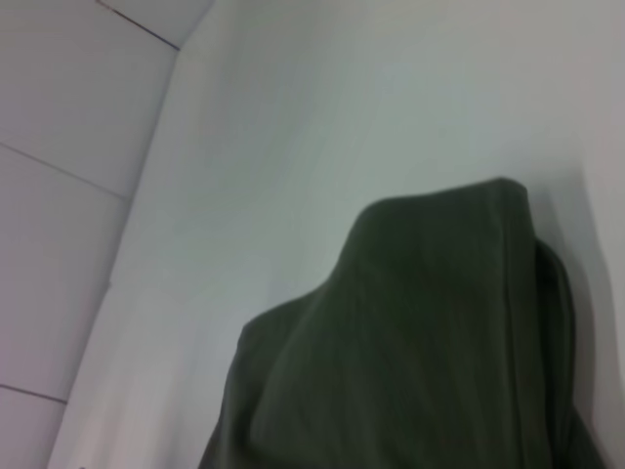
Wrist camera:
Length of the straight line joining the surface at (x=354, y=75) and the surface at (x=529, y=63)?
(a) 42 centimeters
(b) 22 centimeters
b
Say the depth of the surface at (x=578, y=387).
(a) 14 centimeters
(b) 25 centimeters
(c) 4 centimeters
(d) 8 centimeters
b
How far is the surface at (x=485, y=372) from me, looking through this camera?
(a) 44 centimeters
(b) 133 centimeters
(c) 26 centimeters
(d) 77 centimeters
c
